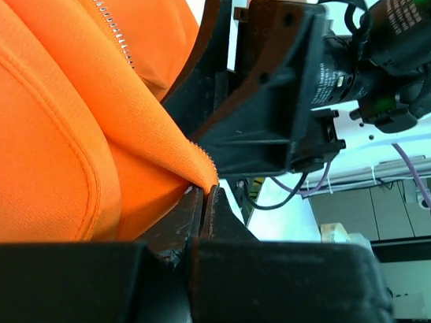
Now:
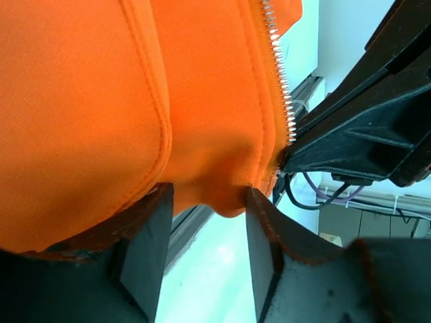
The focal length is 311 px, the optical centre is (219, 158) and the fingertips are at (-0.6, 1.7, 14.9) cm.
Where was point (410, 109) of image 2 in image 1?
[273, 110]
